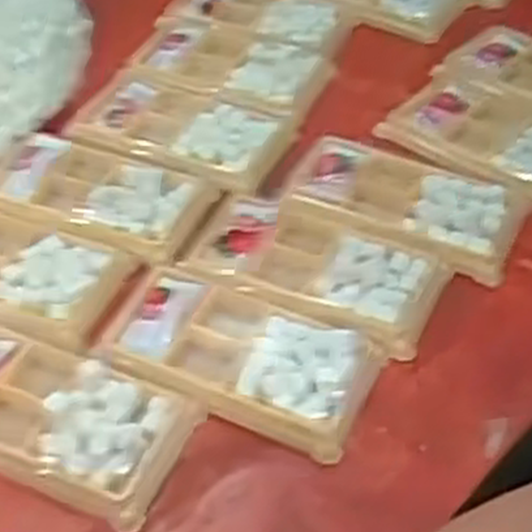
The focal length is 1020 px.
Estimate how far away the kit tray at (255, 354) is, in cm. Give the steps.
Edges: (126, 301), (362, 407)
Physical span: about 13.4 cm
Apparent span = sqrt((362 - 126)^2 + (407 - 301)^2) = 259 px
Depth = focal length * physical span / apparent span = 1020 * 13.4 / 259 = 52.8 cm
